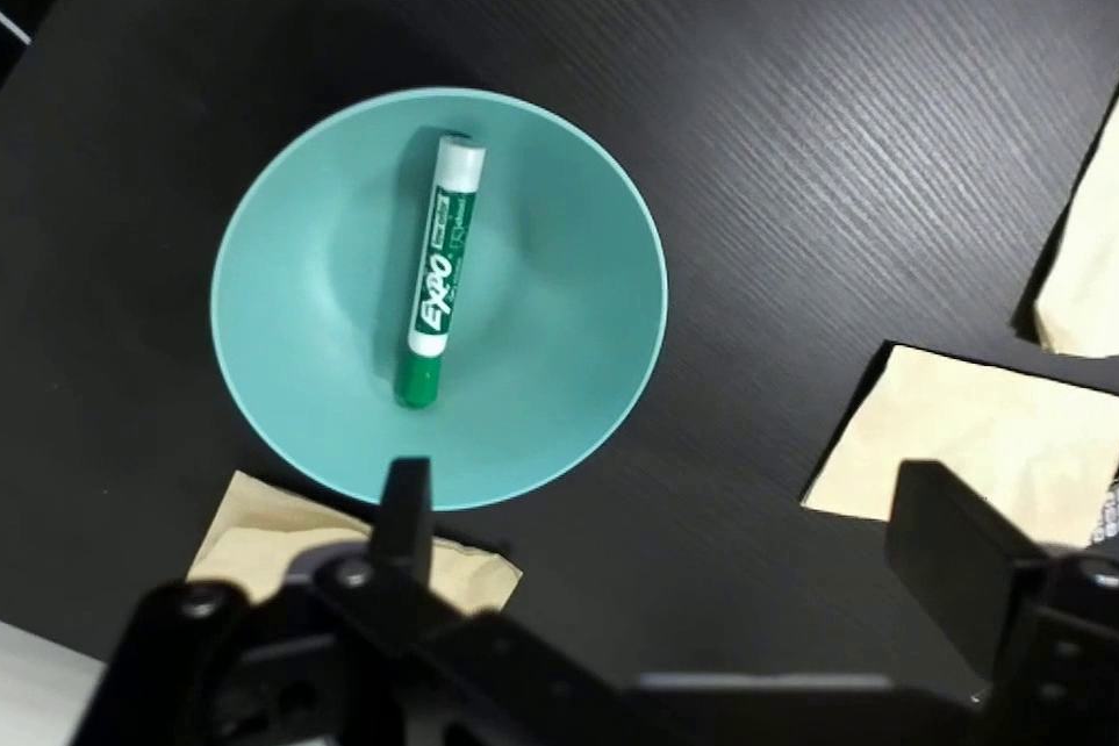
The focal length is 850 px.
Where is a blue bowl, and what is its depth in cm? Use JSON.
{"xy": [561, 302], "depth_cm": 38.6}
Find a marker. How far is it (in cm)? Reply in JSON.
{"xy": [458, 163], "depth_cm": 34.1}
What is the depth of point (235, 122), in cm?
33.5
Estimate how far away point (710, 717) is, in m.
0.090
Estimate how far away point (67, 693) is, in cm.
49.6
